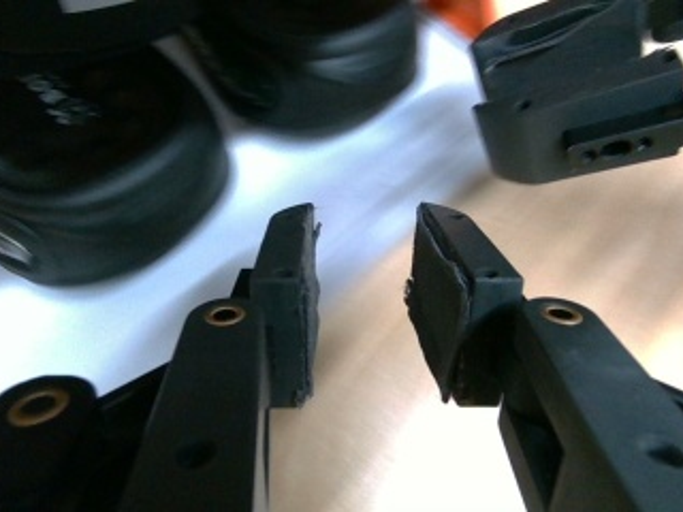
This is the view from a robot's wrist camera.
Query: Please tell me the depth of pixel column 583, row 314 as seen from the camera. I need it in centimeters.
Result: The depth is 7 centimeters.
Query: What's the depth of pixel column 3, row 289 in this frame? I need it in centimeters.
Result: It's 12 centimeters away.
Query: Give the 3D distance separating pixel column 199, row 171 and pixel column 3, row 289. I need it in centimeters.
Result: Just about 6 centimeters.
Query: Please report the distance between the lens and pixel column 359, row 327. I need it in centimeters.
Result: It's roughly 14 centimeters from the lens.
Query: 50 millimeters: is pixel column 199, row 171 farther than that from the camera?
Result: yes
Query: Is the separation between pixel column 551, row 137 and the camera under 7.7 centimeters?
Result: no
